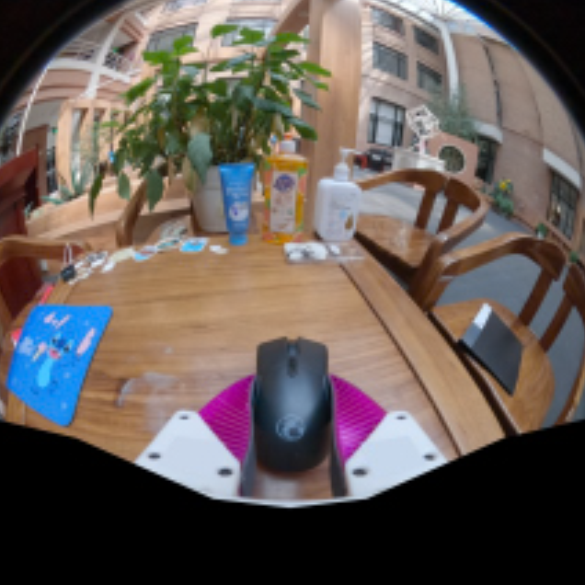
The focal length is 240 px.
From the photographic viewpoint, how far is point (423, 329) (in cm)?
30.5

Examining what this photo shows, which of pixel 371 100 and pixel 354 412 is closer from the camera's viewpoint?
pixel 354 412

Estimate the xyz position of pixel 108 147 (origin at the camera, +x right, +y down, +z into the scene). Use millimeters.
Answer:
(-4718, -3709, 3851)

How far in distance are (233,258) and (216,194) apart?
48.4 centimetres

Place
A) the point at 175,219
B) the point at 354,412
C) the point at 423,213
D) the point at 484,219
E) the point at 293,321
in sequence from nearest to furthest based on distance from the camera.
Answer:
the point at 354,412 → the point at 293,321 → the point at 484,219 → the point at 175,219 → the point at 423,213

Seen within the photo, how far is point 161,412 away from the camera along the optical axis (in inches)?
7.30

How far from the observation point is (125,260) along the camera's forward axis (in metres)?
0.40

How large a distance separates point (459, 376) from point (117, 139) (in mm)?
7346

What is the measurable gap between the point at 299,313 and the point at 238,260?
16.5 centimetres

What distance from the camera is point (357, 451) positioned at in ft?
0.26

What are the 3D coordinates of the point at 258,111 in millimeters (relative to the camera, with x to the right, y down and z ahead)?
(-107, -569, 597)

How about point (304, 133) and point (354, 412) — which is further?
point (304, 133)

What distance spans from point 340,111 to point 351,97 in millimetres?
139

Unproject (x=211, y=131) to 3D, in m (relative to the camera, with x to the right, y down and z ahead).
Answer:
(-0.288, -0.573, 0.680)

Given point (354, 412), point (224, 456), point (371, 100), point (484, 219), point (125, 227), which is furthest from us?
point (371, 100)

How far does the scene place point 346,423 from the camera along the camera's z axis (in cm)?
10.1

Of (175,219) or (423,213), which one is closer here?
(175,219)

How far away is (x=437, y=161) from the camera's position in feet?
14.45

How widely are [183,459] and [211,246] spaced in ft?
1.43

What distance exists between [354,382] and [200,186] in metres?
0.81

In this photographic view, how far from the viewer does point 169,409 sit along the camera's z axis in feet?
0.62

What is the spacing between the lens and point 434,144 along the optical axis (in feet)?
16.89

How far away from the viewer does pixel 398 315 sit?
0.33 meters
